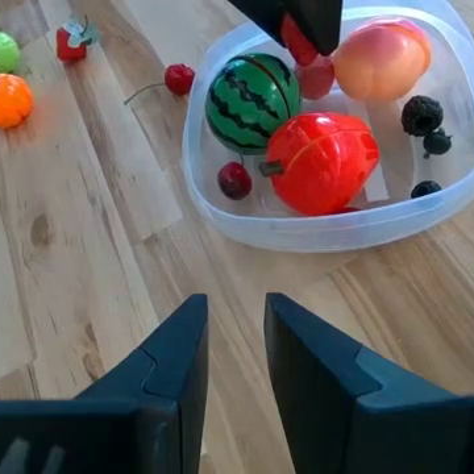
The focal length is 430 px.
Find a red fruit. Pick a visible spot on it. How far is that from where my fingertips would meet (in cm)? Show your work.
Where the fingertips would meet: pixel (240, 312), depth: about 10.9 cm
Red fruit: pixel (321, 161), depth: about 24.5 cm
Forward = object depth - fingertip depth = 24.5 - 10.9 = 13.6 cm
Right of the fingertips: about 6.0 cm
Down from the fingertips: about -6.4 cm
Distance = sqrt(forward^2 + right^2 + down^2) = sqrt(13.6^2 + 6.0^2 + (-6.4)^2) = 16.2 cm
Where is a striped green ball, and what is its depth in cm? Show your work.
Position in the image: (252, 102)
Edges: (218, 138), (284, 63)
Span in pixels = sqrt((284 - 218)^2 + (138 - 63)^2) = 100 px
Actual span: about 6.4 cm
Distance = focal length * actual span / span in pixels = 430 * 6.4 / 100 = 27.5 cm
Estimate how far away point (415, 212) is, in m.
0.239
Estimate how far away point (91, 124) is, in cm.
39.1
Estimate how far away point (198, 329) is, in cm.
8.2
